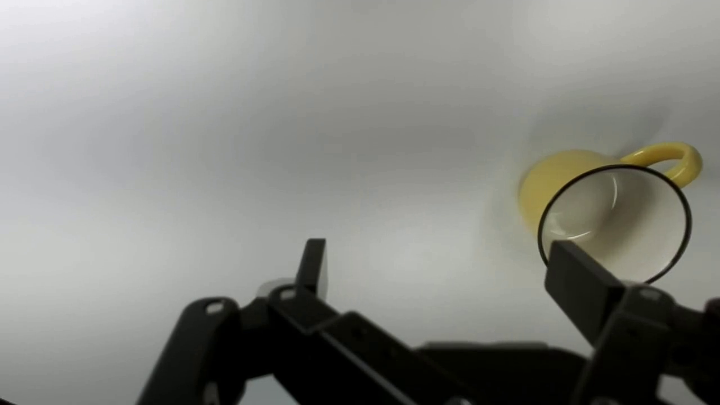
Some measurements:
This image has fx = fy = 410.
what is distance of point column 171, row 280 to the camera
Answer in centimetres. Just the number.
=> 45.1
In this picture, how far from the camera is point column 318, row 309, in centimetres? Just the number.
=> 10.8
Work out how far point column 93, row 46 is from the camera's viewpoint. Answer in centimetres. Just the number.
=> 37.3
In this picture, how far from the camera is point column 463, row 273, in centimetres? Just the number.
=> 40.6
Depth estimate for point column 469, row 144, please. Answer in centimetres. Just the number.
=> 36.4
